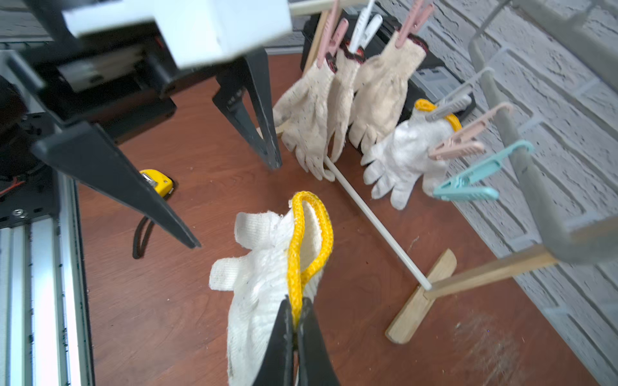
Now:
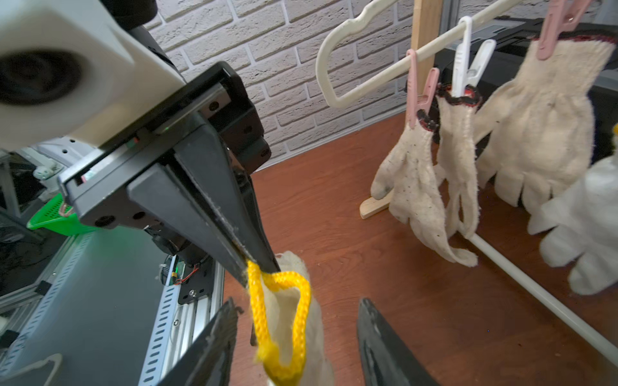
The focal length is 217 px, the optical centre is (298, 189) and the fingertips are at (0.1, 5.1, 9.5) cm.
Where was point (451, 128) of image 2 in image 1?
[341, 77]
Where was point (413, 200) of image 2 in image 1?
[305, 130]
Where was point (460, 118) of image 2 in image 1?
[350, 70]
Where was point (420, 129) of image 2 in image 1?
[327, 69]
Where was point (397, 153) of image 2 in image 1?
[301, 86]
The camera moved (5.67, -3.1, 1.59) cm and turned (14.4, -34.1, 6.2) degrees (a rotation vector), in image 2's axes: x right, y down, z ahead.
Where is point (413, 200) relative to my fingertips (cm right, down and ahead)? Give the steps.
Same point in image 1: (305, 130)
Lens distortion: small
With the camera's turn undone = (305, 130) rotated by (-14.4, 34.1, -6.2) degrees = (447, 172)
Parallax in x = 447 - 413 = 34 px
Pixels from centre = 447 - 298 = 149 px
Depth = (focal length · move right - pixels from centre · move ahead) / parallax = (217 · 5.67 - 149 · 1.59) / 34 = (1230.39 - 236.91) / 34 = 993.48 / 34 = 29.2 cm
Right of the camera = (x - centre x) · depth / focal length = (413 - 298) · 29.2 / 217 = 15.5 cm
Down from the camera = (y - centre y) · depth / focal length = (200 - 189) · 29.2 / 217 = 1.5 cm
From the fingertips = (right, down, depth) - fingertips = (15.5, 1.5, 29.2) - (0.1, 5.1, 9.5) = (15.4, -3.6, 19.7) cm
If I closed now, would that point be between the fingertips? no
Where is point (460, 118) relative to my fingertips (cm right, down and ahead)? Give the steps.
Same point in image 1: (350, 70)
Lens distortion: small
With the camera's turn undone = (350, 70) rotated by (-14.4, 34.1, -6.2) degrees = (497, 91)
Parallax in x = 497 - 460 = 37 px
Pixels from centre = 497 - 298 = 199 px
Depth = (focal length · move right - pixels from centre · move ahead) / parallax = (217 · 5.67 - 199 · 1.59) / 37 = (1230.39 - 316.41) / 37 = 913.98 / 37 = 24.7 cm
Right of the camera ≈ 18.6 cm
Down from the camera ≈ -7.6 cm
From the fingertips = (right, down, depth) - fingertips = (18.6, -7.6, 24.7) - (0.1, 5.1, 9.5) = (18.5, -12.7, 15.2) cm
If I closed now, would that point be between the fingertips? no
